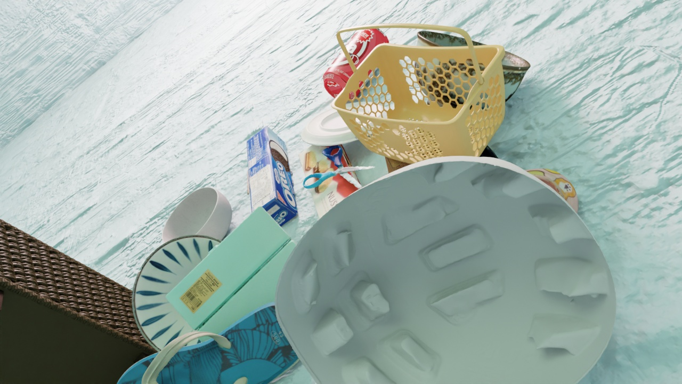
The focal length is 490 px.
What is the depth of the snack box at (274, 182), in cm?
87.1
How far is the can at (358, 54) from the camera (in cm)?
92.6
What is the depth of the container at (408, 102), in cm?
57.6
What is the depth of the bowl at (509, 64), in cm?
68.5
